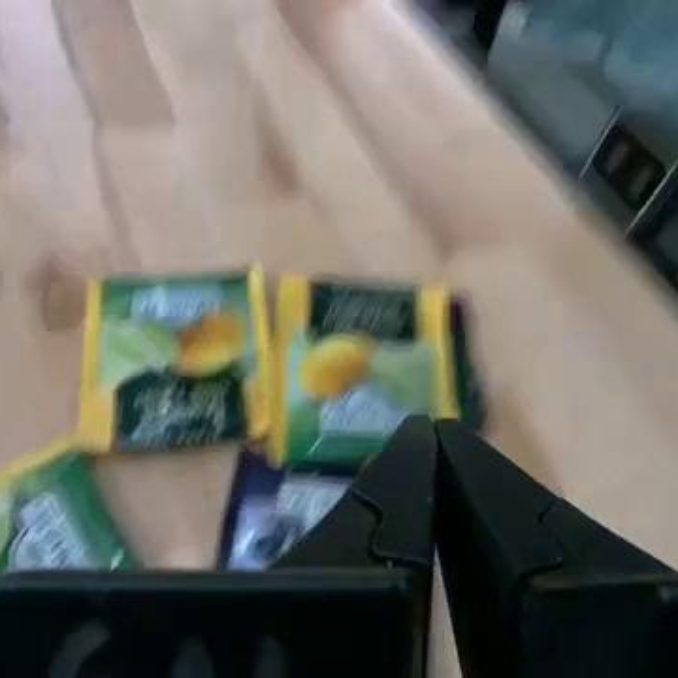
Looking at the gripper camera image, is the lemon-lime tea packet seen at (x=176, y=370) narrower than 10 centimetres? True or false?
True

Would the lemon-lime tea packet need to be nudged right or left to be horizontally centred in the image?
Right

